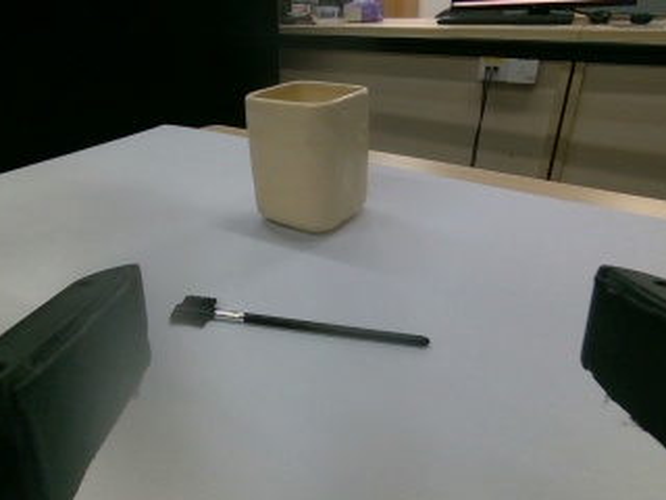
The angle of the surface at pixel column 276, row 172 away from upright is 2 degrees.
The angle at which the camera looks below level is 29 degrees.
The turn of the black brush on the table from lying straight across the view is 1 degree.
